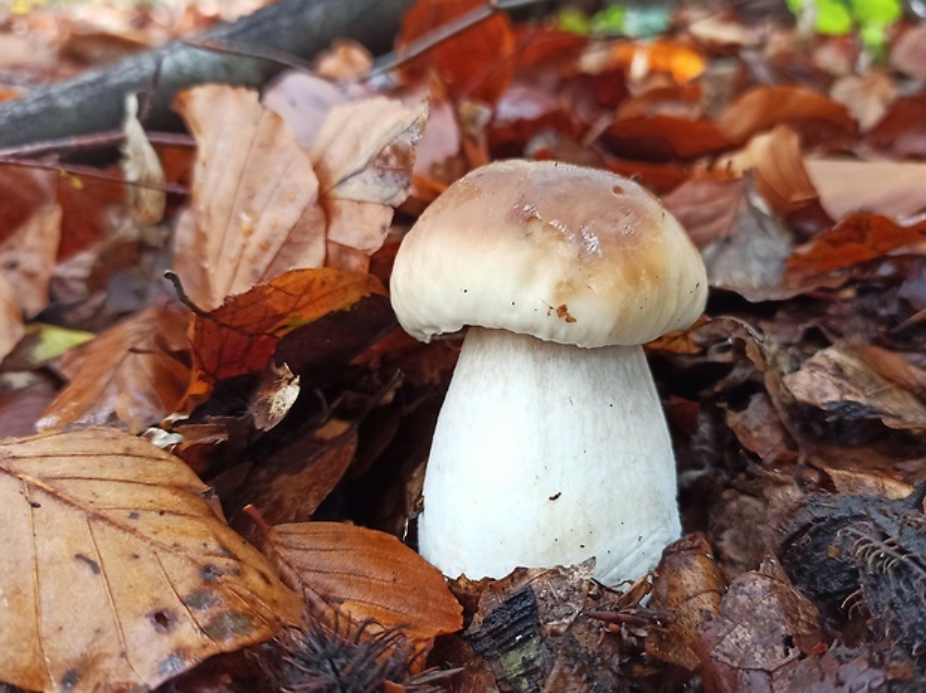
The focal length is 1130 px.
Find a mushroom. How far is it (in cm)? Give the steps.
Position in the image: (548, 369)
Edge pixels: (545, 163), (551, 566)
Apparent span = sqrt((551 - 545)**2 + (566 - 163)**2) = 403 px
Physical span ~ 9.1 cm
Depth = focal length * physical span / apparent span = 1130 * 9.1 / 403 = 25.5 cm
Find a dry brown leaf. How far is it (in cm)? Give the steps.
Position in the image: (244, 199)
Edge pixels: (238, 88), (247, 288)
Apparent span = sqrt((247 - 238)**2 + (288 - 88)**2) = 200 px
Physical span ~ 5.5 cm
Depth = focal length * physical span / apparent span = 1130 * 5.5 / 200 = 31.1 cm
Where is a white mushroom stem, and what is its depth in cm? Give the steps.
Position in the image: (547, 462)
Edge pixels: (430, 462), (672, 459)
Apparent span = sqrt((672 - 430)**2 + (462 - 459)**2) = 242 px
Physical span ~ 5.6 cm
Depth = focal length * physical span / apparent span = 1130 * 5.6 / 242 = 26.1 cm
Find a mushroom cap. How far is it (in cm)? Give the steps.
Position in the image: (548, 259)
Edge pixels: (399, 253), (704, 268)
Apparent span = sqrt((704 - 399)**2 + (268 - 253)**2) = 305 px
Physical span ~ 6.5 cm
Depth = focal length * physical span / apparent span = 1130 * 6.5 / 305 = 24.1 cm
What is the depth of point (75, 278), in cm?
37.9
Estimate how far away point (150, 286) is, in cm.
37.8
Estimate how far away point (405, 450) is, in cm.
30.6
